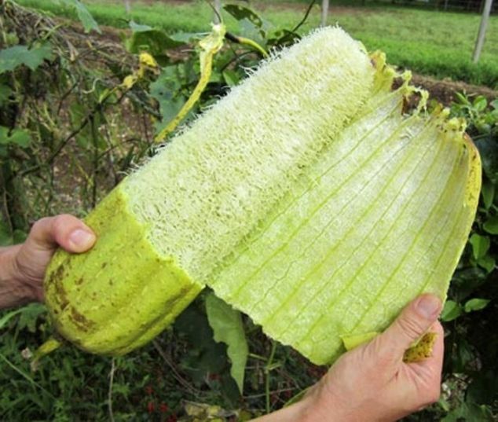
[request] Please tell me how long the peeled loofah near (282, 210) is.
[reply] Approx. 15.8 inches
